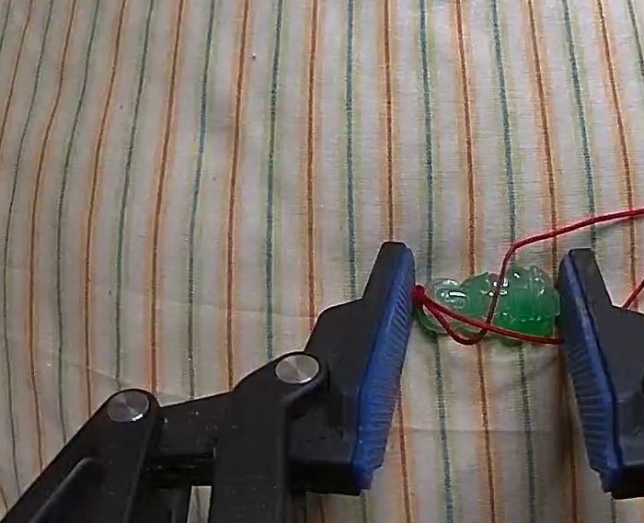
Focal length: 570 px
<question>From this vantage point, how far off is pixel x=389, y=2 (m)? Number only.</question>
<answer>0.130</answer>
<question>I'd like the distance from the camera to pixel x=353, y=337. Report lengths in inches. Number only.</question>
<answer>3.9</answer>
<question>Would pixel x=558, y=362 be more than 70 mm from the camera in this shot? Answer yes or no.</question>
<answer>yes</answer>
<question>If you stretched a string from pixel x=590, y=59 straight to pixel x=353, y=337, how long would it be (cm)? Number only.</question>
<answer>8.9</answer>
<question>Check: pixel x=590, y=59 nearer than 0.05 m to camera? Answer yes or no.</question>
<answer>no</answer>
